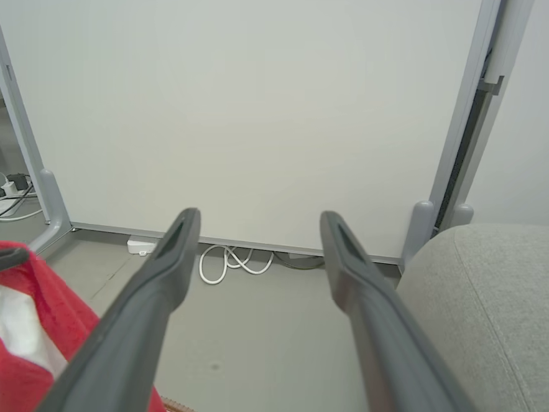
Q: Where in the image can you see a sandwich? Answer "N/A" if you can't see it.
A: N/A
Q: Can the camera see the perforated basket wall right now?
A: no
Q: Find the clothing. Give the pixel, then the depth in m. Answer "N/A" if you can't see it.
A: (x=4, y=329), 0.16 m
